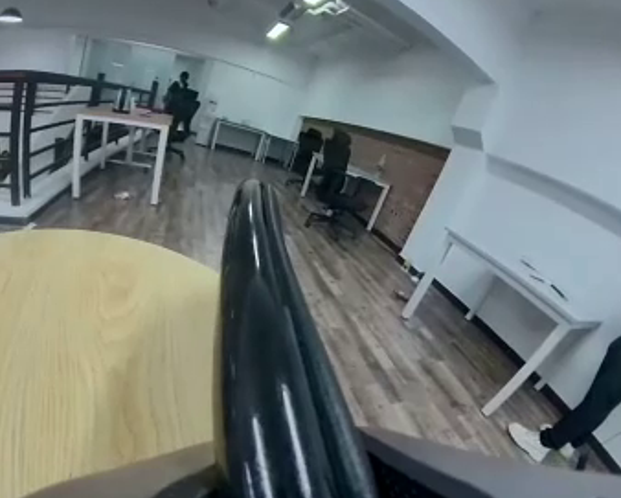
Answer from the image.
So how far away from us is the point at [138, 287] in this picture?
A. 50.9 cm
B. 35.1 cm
B
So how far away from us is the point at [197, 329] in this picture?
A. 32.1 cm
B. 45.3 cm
A
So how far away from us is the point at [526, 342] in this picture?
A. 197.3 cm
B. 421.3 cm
A
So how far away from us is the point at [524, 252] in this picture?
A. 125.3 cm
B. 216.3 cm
B
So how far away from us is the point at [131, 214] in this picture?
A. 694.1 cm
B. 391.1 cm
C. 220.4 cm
C
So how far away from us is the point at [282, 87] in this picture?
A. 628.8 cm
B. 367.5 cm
A
